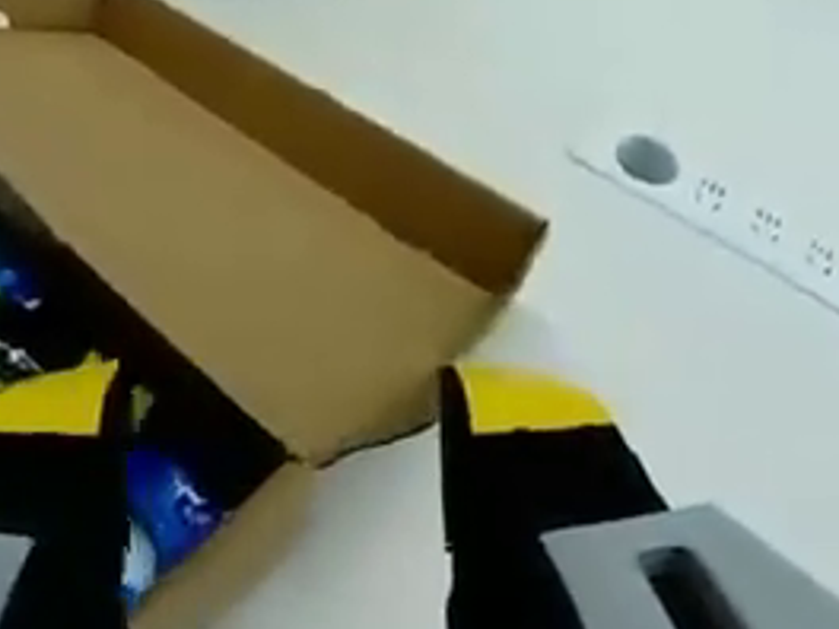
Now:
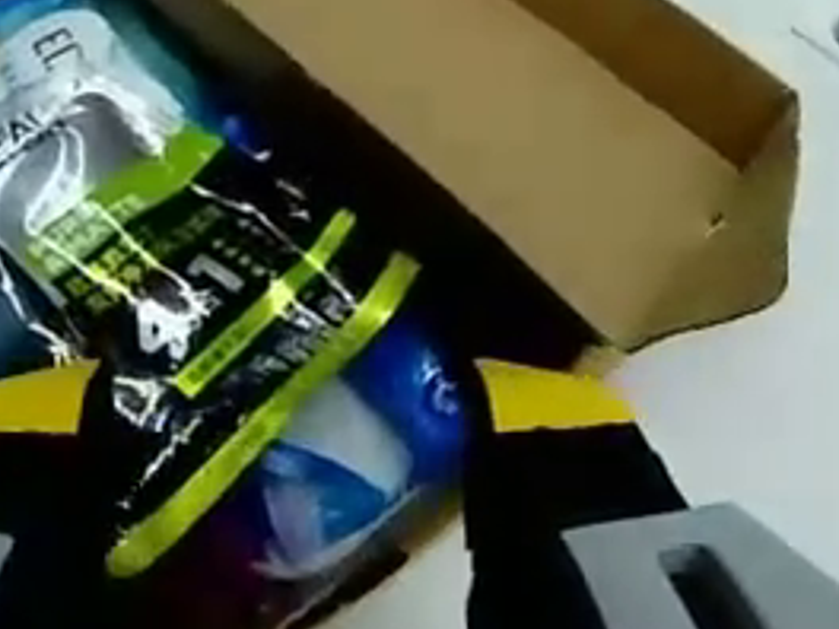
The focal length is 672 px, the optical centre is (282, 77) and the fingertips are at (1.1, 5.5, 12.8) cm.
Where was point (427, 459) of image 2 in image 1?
[168, 557]
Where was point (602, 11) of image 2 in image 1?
[356, 161]
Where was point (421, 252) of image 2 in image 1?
[154, 387]
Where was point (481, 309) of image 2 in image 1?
[201, 433]
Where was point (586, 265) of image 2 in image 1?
[288, 396]
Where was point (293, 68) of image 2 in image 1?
[47, 230]
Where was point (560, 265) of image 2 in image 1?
[263, 398]
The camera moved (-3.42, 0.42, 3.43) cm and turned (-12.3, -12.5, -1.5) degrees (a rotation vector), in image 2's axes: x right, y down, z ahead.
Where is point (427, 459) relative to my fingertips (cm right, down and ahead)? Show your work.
Match in image 1: (168, 557)
Lens distortion: too large to triangulate
Depth by eye ~ 14.5 cm
Right of the camera ~ 3.6 cm
Down from the camera ~ 9.5 cm
From the fingertips = (right, down, depth) - fingertips = (3.6, 9.5, 14.5) - (1.1, 5.5, 12.8) = (2.5, 4.0, 1.7) cm
Between the fingers? no
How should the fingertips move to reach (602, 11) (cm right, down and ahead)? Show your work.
Match in image 1: (356, 161)
Lens distortion: too large to triangulate
Depth by eye ~ 26.3 cm
Right of the camera ~ 13.6 cm
Down from the camera ~ -2.9 cm
From the fingertips = (right, down, depth) - fingertips = (13.6, -2.9, 26.3) - (1.1, 5.5, 12.8) = (12.5, -8.4, 13.5) cm
Between the fingers? no
